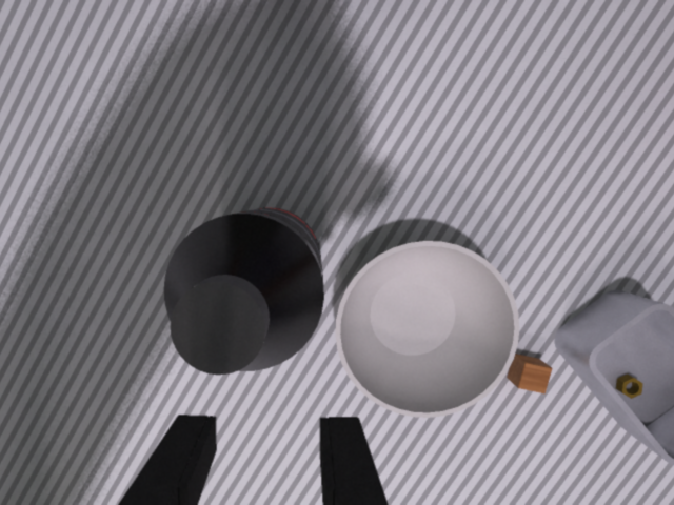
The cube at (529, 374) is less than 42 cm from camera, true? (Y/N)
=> Y
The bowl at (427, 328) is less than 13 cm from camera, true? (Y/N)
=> N
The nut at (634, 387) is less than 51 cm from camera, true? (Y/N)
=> Y
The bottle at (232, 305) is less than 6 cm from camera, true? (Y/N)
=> N
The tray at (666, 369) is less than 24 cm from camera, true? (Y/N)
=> N
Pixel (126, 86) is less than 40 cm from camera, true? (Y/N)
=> Y
